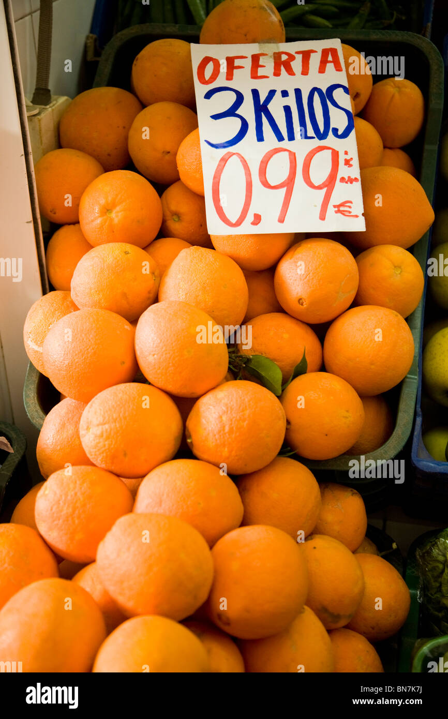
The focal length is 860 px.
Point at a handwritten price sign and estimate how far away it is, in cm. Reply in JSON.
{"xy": [278, 138], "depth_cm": 84.5}
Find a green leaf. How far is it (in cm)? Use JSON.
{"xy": [298, 370], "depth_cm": 78.4}
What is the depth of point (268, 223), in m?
0.808
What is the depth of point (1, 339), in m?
0.899
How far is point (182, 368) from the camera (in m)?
0.681
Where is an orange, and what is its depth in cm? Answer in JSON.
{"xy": [155, 565], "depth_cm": 57.8}
